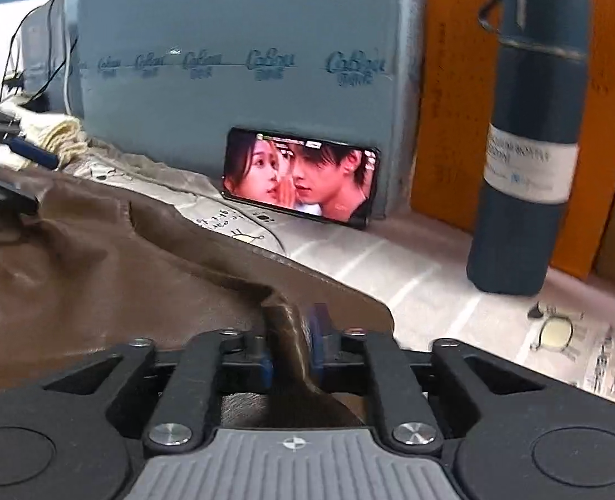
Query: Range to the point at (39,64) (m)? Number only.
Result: 0.705
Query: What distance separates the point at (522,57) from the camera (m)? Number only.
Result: 0.213
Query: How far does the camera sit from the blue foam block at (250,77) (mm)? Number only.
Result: 387
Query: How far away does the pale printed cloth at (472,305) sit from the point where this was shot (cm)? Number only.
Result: 26.7
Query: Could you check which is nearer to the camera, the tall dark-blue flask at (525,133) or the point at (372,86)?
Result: tall dark-blue flask at (525,133)
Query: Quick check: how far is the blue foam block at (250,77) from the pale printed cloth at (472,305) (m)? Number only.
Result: 0.296
